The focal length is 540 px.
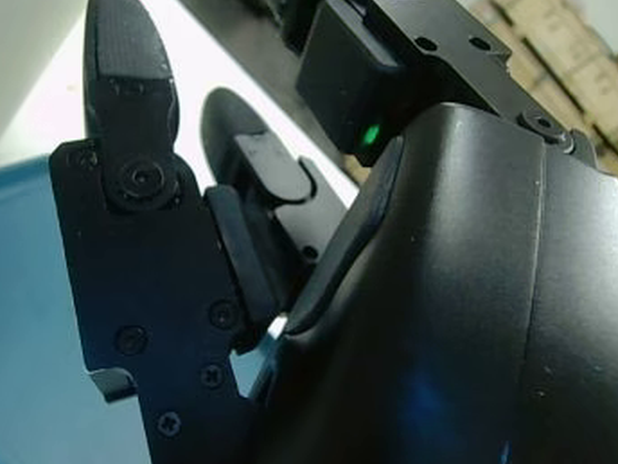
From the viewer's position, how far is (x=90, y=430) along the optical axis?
21.0cm

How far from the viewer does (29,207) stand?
0.249m

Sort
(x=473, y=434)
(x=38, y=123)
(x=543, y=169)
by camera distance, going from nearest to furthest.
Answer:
(x=473, y=434), (x=543, y=169), (x=38, y=123)

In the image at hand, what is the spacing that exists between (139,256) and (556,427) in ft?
0.180

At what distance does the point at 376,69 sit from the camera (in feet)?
0.308

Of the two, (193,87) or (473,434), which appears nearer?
(473,434)

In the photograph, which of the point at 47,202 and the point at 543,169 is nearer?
the point at 543,169

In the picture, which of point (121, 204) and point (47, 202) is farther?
point (47, 202)

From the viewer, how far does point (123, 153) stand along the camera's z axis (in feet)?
0.260

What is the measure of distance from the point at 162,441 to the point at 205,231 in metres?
0.030

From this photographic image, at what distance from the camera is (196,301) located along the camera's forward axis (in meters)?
0.075

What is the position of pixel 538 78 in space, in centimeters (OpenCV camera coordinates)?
(138.6, -93.5, 340.5)

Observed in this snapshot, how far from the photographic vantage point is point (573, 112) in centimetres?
340.7

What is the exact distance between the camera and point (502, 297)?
6.1 centimetres

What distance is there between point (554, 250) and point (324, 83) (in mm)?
55

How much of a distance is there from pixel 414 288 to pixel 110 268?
0.042 m

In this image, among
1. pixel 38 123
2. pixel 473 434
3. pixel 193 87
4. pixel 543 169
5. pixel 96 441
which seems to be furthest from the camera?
pixel 193 87

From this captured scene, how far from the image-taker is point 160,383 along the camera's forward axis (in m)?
0.070

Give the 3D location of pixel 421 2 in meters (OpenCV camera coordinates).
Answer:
(0.021, -0.043, 0.103)

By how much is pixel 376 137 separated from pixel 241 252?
0.119 ft

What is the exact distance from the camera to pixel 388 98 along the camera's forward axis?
0.317 feet

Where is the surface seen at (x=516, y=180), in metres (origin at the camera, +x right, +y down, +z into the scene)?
(0.027, -0.007, 0.073)
